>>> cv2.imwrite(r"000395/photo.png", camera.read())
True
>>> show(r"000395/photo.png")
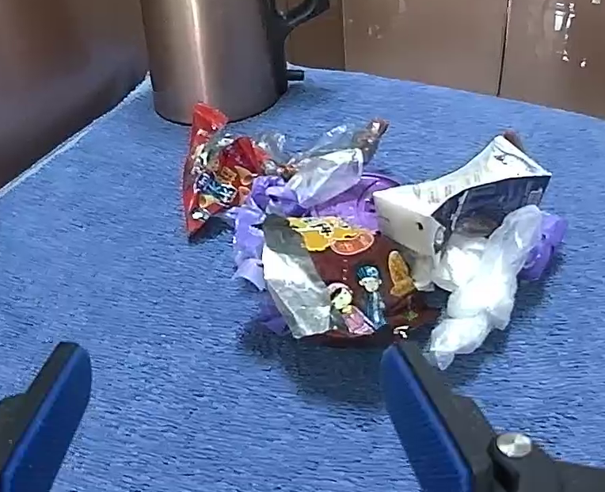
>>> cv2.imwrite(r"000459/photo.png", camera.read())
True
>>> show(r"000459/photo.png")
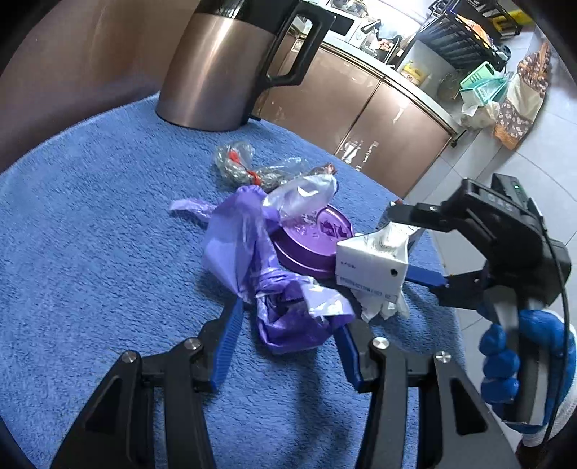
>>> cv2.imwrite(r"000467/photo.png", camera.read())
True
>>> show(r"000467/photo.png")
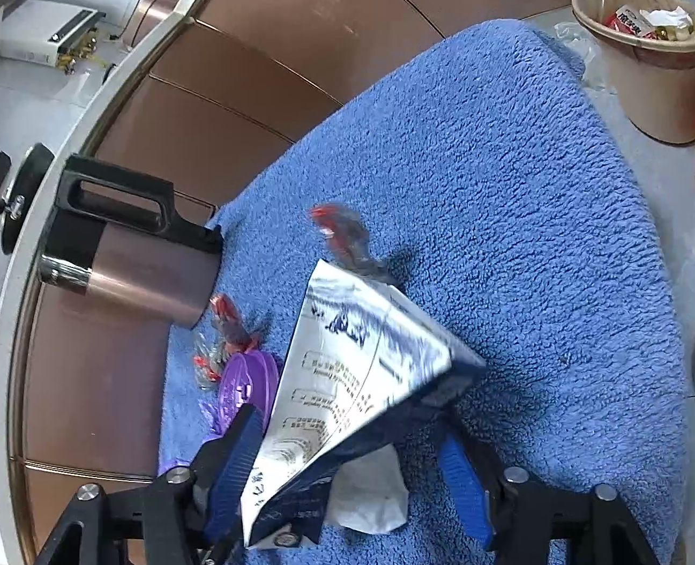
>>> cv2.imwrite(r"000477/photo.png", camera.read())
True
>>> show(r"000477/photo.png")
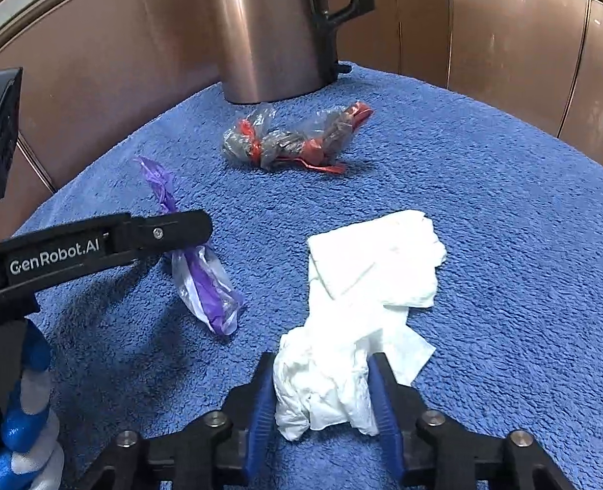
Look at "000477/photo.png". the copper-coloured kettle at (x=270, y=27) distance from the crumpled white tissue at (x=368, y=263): 28.0 cm
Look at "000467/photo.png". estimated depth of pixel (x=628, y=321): 8.3 cm
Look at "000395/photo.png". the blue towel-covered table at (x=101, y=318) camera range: 29.8 cm
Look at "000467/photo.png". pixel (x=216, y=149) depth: 69.8 cm
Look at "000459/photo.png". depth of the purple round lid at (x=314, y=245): 16.0 cm
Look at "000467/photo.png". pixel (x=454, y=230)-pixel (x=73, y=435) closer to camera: pixel (x=454, y=230)
